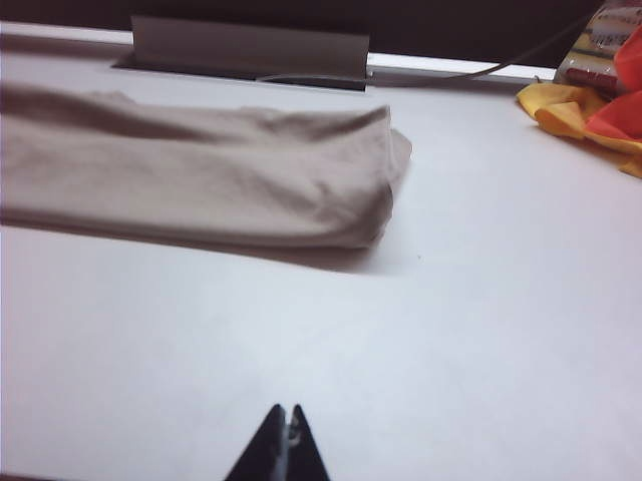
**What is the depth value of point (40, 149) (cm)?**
43.2

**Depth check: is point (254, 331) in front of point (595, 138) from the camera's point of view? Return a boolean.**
true

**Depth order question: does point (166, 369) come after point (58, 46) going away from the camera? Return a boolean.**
false

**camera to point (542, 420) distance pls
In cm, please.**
24.1

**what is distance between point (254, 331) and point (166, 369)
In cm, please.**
5.3

